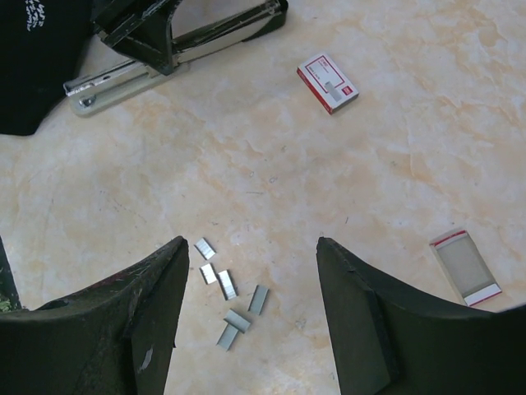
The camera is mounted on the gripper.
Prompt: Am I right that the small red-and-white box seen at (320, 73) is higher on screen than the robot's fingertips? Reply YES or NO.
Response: YES.

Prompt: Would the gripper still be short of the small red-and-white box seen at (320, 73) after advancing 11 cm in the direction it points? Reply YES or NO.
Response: YES.

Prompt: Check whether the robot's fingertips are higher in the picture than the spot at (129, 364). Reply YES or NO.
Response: YES.

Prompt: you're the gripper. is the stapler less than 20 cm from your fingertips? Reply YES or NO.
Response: NO.

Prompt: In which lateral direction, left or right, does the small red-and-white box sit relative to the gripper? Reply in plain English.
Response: With the gripper as reference, the small red-and-white box sits to the right.

